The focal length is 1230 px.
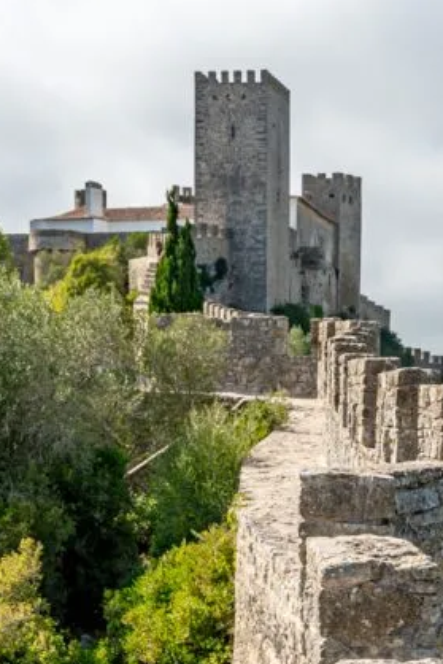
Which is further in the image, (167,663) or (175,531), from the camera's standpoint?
(175,531)

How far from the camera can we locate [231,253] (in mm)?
49110

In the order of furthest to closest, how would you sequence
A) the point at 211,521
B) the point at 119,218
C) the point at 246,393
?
the point at 119,218 → the point at 246,393 → the point at 211,521

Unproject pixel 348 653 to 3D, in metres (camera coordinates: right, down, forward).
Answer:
(0.40, 1.02, 3.79)

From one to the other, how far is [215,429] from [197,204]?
34120mm

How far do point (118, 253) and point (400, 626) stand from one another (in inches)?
1611

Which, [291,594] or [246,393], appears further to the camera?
[246,393]

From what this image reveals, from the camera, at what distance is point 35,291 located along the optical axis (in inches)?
800

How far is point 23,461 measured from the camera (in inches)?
677

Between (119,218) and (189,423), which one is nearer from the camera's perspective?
(189,423)

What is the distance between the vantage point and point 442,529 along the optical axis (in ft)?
17.0

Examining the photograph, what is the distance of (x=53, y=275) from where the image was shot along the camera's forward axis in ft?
147

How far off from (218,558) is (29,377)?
6.08 meters

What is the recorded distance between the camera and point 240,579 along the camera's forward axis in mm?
10756

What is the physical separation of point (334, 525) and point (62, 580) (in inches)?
488

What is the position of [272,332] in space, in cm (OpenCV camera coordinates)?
(105, 3, 2528)

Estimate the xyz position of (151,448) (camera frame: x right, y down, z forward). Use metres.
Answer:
(-1.15, 1.92, 20.26)

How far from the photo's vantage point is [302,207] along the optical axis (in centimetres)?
5904

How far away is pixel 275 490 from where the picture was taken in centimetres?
1299

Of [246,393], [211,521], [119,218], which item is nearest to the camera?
[211,521]

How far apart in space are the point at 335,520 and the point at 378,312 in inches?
2273

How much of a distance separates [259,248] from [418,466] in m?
43.8

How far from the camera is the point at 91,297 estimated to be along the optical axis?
70.3ft
